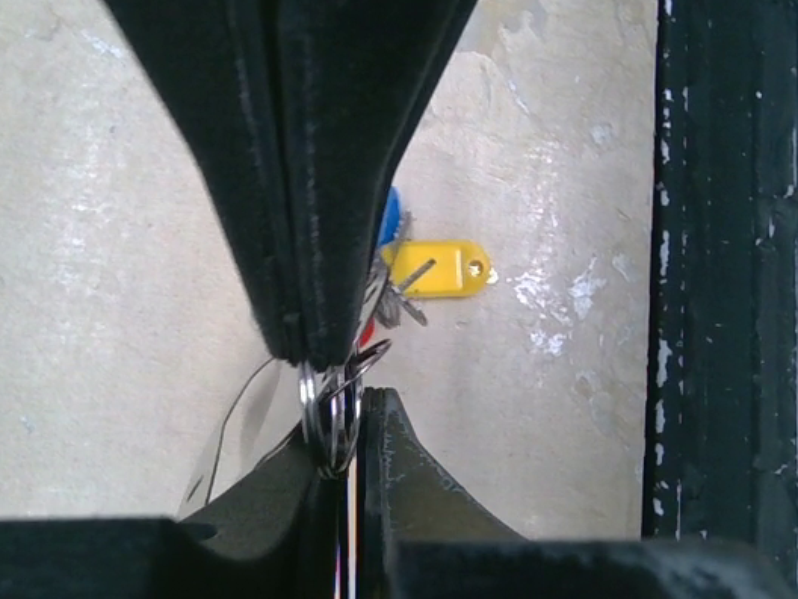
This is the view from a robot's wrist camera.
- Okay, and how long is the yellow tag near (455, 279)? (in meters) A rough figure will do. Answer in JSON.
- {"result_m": 0.04}
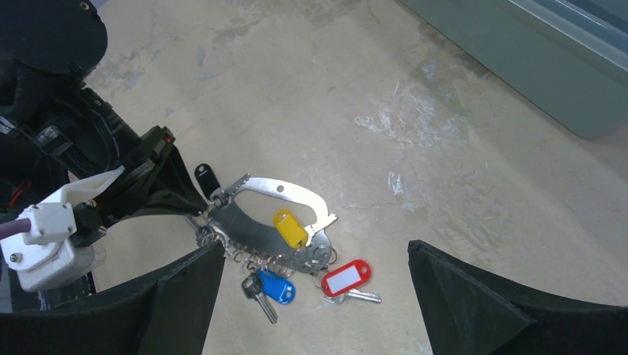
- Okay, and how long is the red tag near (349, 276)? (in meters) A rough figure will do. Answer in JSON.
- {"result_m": 0.05}
